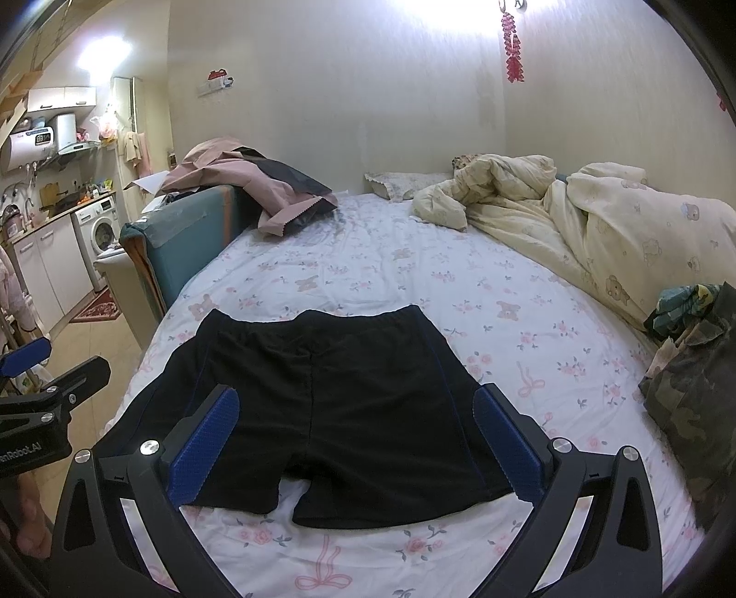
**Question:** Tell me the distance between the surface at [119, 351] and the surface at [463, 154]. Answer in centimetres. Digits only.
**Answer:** 222.1

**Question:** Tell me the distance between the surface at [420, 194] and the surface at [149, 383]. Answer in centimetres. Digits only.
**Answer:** 101.4

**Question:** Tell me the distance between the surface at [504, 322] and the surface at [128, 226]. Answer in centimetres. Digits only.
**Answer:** 71.2

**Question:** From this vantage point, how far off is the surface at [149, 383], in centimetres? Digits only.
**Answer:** 33.0

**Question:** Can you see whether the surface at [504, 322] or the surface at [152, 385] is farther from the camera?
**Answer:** surface at [504, 322]

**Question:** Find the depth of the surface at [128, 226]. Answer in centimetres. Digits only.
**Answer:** 38.9

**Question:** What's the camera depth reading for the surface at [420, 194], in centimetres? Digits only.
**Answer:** 99.1

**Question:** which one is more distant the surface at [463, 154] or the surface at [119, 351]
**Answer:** surface at [463, 154]

